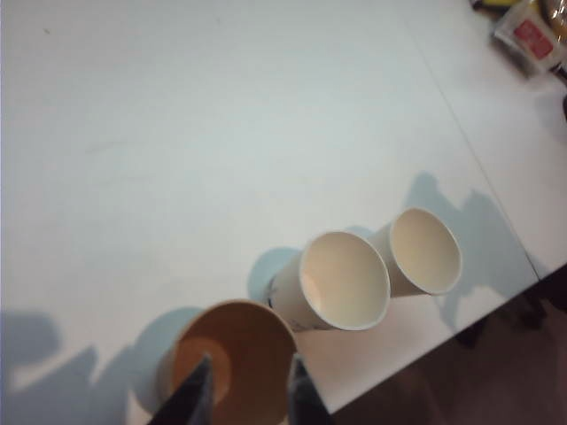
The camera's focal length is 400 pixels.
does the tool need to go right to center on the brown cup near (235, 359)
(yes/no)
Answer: No
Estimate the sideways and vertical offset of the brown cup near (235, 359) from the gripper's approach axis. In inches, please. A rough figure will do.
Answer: Left: 1 in, down: 6 in.
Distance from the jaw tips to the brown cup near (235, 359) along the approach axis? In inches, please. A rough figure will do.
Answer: 6 in.
